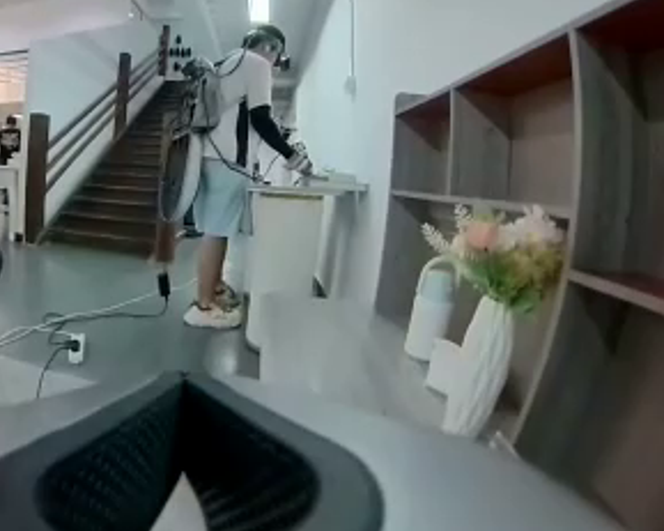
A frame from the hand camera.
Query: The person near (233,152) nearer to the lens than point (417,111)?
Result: no
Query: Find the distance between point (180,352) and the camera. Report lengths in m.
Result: That's 1.442 m.
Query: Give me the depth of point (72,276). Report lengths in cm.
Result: The camera is 193.7 cm from point (72,276).
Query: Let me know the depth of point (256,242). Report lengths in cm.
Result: Estimated at 153.1 cm.
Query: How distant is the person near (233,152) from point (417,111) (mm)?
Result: 918 mm or so.
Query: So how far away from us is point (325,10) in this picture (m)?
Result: Around 2.512 m.
